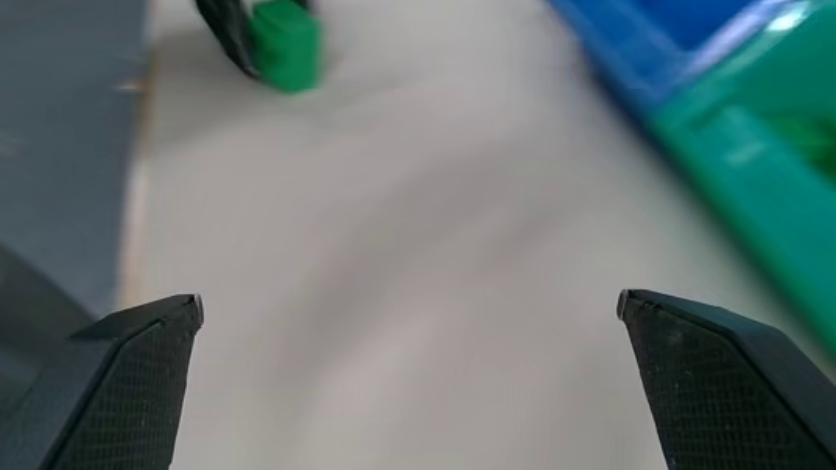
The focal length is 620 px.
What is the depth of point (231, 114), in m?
0.27
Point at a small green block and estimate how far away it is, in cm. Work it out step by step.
Pixel: (285, 28)
Edge pixels: (256, 45), (319, 45)
Apparent span = 319 - 256 = 63 px
Physical span ≈ 2.8 cm
Distance = focal length · physical span / apparent span = 620 · 2.8 / 63 = 27.6 cm
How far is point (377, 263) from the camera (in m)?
0.22
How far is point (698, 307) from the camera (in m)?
0.09
